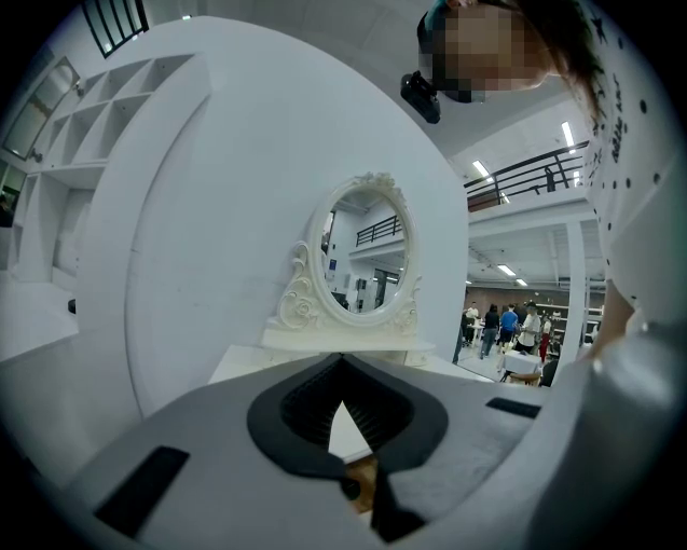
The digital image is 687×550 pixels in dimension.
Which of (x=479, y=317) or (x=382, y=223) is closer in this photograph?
(x=382, y=223)

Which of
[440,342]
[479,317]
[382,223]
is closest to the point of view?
[382,223]

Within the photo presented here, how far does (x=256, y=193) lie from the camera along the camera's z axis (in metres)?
0.545

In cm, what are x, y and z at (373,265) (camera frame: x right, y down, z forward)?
(13.9, -4.2, 74.3)

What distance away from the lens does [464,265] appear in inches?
41.91

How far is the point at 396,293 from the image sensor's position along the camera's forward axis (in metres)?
0.762

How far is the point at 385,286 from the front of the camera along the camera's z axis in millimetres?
765

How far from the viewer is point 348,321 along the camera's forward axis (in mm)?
640

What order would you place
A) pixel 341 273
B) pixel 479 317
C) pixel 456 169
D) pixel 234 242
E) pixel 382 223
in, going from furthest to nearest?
pixel 479 317, pixel 456 169, pixel 382 223, pixel 341 273, pixel 234 242

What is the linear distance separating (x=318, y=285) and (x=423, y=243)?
0.632m

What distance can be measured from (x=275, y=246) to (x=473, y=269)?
18.586ft

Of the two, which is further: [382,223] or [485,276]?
[485,276]

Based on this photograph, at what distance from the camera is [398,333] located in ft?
2.434

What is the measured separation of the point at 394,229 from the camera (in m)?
0.790

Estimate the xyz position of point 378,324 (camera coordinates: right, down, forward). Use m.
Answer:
(0.152, 0.216, 0.691)

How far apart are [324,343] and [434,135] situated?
17.986 ft

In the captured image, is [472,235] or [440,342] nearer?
[440,342]

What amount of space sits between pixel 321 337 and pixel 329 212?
18.92 inches

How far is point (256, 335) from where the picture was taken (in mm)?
548

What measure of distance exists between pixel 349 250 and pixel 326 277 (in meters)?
0.159

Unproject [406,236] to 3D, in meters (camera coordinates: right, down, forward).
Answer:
(0.323, -0.198, 0.801)

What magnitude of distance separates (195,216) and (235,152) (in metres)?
0.307

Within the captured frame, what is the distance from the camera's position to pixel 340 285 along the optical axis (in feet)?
2.189
